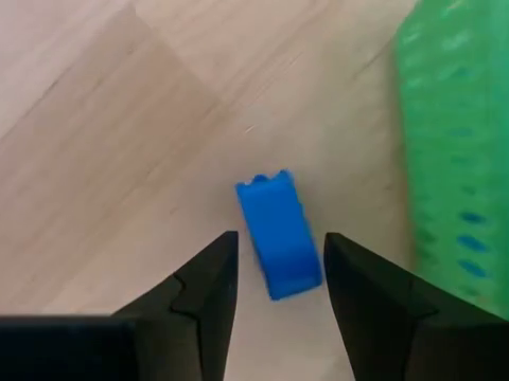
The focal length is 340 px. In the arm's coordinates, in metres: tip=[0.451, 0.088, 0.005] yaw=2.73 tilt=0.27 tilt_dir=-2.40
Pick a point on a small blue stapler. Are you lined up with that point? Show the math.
Small blue stapler: at (279, 237)
Going straight down, the gripper lands at: (286, 249)
Offset right in the picture ≈ -0.004 m
Offset up in the picture ≈ 0.006 m
Picture right, in the arm's axes = (cos(yaw), sin(yaw)) = (cos(2.73), sin(2.73)) = (-0.916, 0.400)
Picture up, in the arm's axes = (-sin(yaw), cos(yaw)) = (-0.400, -0.916)
Move = offset right × picture right + offset up × picture up = -0.004 × (-0.916, 0.400) + 0.006 × (-0.400, -0.916) = (0.001, -0.007) m
Target = tip + move = (0.451, 0.088) + (0.001, -0.007) = (0.452, 0.081) m
Distance to move = √(0.001² + (-0.007)²) = 0.007 m
Lined up (within 0.02 m)? 0.007 < 0.02, so yes
